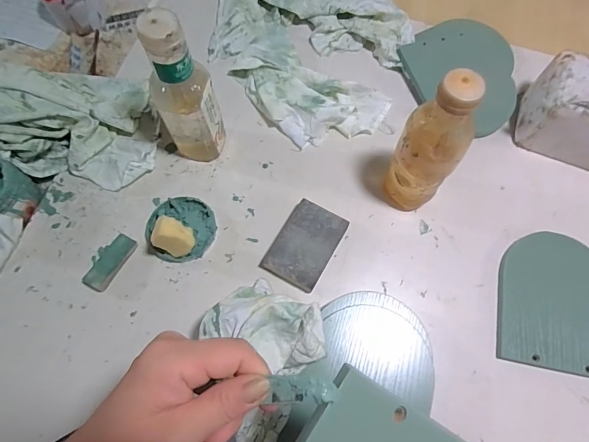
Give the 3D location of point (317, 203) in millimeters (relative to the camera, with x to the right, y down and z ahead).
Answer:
(32, -22, 498)

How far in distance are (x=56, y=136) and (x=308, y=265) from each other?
0.35 metres

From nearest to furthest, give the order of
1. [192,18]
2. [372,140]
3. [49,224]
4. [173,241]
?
[173,241] < [49,224] < [372,140] < [192,18]

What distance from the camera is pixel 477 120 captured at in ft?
1.83

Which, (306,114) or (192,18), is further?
(192,18)

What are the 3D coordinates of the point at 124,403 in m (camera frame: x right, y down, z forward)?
(-0.087, 0.094, 0.205)

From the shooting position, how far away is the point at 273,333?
0.38 m

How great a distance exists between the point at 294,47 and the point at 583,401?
0.60 metres

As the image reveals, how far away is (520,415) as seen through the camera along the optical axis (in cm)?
42.3

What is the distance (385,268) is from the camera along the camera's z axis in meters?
0.48

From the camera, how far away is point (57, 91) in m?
0.49

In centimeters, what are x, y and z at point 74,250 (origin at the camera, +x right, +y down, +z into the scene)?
(-26.7, 3.6, 48.8)

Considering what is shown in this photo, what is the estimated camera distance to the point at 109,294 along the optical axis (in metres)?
0.47

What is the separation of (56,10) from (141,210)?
367 mm

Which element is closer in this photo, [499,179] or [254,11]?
[499,179]

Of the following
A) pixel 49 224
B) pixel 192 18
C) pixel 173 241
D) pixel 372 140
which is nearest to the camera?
pixel 173 241

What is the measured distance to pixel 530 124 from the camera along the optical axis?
515 mm

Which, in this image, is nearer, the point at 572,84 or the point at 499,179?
the point at 572,84

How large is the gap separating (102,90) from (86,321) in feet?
1.03

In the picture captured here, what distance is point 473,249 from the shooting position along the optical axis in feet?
1.62

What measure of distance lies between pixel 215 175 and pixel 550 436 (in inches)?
20.09

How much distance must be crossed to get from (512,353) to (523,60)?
46.4 centimetres

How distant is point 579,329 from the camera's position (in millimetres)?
450
